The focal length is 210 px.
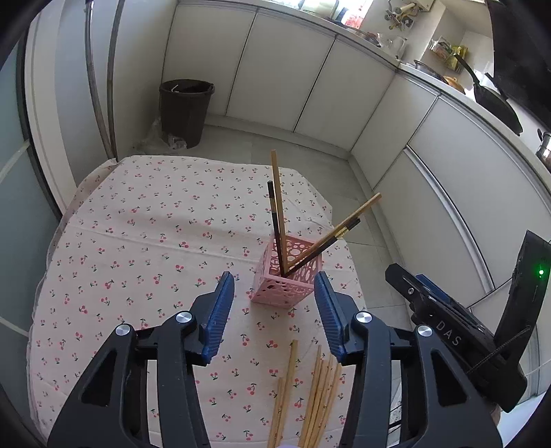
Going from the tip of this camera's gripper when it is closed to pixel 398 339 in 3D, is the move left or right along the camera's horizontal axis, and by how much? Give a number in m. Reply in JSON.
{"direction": "right", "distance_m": 0.049}

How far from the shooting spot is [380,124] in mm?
980

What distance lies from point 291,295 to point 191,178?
0.32m

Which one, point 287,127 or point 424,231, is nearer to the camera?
point 424,231

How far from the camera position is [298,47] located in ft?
2.48

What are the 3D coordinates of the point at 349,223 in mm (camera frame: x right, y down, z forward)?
(99, -2, 273)

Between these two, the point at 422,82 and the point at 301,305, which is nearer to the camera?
the point at 301,305

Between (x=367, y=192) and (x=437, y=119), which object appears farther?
(x=367, y=192)

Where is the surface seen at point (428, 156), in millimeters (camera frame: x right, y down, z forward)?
(629, -279, 673)

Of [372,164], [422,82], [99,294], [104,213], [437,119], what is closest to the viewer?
[99,294]

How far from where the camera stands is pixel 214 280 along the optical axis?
0.32 meters

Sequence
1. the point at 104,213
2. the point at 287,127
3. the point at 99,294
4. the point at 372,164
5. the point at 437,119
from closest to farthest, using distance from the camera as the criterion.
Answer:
the point at 99,294 < the point at 104,213 < the point at 437,119 < the point at 372,164 < the point at 287,127

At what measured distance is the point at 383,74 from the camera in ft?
2.74

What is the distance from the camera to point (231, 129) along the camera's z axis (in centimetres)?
112.6

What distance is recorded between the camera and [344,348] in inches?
2.57

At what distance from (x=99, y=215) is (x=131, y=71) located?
634 mm

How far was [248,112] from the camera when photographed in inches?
41.04

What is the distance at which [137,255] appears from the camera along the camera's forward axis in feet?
0.97

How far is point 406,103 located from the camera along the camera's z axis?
77.4 cm

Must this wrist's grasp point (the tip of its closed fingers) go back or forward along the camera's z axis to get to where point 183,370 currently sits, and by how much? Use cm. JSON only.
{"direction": "back", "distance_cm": 8.0}

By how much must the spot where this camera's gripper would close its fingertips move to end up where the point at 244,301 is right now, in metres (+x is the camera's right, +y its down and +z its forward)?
(-0.048, 0.084, 0.186)

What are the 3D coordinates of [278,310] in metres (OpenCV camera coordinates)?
(0.004, 0.137, 0.323)

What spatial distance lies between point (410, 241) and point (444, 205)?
21.5 cm

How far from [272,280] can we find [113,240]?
285 mm

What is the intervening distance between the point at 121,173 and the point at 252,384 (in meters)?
0.49

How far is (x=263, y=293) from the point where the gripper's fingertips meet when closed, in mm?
171

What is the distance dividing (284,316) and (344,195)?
88.3 centimetres
